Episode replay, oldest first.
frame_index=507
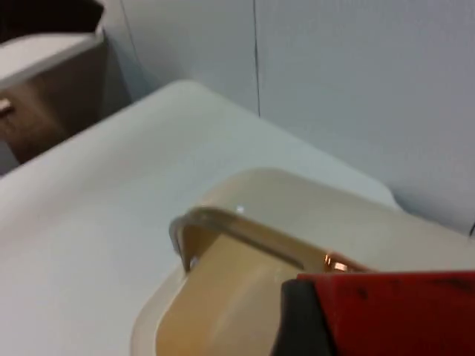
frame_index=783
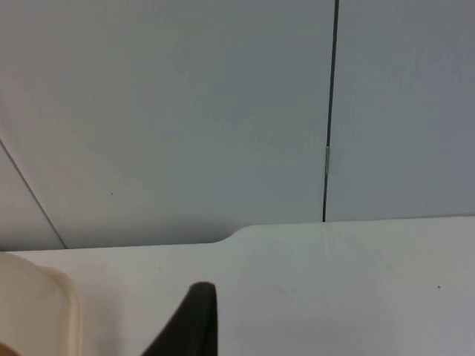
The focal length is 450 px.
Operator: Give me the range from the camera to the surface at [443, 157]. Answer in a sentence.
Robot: I'd estimate 56 cm.
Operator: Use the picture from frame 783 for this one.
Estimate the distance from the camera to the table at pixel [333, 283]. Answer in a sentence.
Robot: The depth is 58 cm.
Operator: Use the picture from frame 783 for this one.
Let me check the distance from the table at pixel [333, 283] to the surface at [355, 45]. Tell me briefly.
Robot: Just about 30 cm.
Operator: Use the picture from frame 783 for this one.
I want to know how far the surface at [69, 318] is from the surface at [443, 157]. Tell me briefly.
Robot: Estimated: 46 cm.
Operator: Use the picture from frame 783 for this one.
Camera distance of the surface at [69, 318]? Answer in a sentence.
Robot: The surface at [69, 318] sits about 42 cm away.
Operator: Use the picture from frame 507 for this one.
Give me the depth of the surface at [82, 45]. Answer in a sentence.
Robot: I'd estimate 102 cm.
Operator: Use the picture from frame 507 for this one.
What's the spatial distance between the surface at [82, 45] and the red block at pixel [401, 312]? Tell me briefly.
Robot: ~107 cm
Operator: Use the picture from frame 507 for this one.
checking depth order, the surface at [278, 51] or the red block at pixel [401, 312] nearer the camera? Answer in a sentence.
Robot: The nearer one is the red block at pixel [401, 312].
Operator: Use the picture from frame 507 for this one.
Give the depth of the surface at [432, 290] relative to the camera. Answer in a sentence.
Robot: The depth is 9 cm.
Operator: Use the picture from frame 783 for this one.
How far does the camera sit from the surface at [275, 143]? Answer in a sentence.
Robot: It's about 54 cm away.
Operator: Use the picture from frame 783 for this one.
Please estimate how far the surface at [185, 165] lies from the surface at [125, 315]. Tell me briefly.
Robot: Around 21 cm, point to point.
